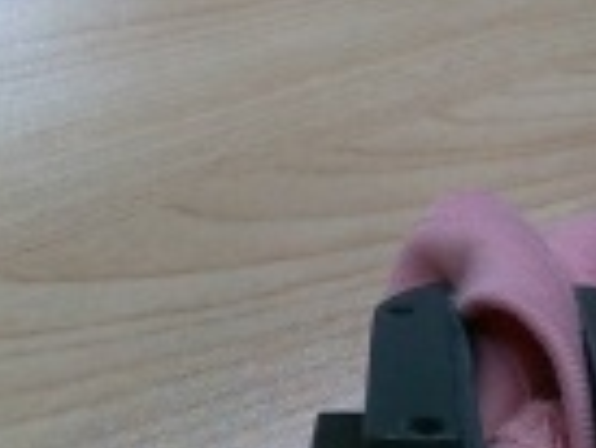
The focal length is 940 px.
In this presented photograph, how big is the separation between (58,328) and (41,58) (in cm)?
5.7

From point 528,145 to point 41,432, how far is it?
0.099 m

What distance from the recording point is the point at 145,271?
0.148 meters

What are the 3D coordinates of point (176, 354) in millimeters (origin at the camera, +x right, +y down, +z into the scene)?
(-17, 19, 139)

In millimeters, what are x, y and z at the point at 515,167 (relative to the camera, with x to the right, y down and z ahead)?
(40, -10, 171)

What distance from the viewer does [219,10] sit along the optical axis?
18.9 centimetres

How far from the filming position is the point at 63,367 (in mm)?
136

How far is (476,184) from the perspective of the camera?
167mm

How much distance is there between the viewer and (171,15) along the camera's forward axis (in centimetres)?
18.7

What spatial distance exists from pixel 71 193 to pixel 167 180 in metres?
0.015

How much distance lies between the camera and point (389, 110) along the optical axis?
17.7 cm

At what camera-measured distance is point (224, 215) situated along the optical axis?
157mm

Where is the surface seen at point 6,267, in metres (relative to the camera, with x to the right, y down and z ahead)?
(-0.042, 0.007, 0.146)

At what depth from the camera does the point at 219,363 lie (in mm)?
139

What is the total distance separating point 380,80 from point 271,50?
0.021 meters

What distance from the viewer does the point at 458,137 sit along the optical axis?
174 millimetres

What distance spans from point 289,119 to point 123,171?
3.1cm

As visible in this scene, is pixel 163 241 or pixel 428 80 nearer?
pixel 163 241
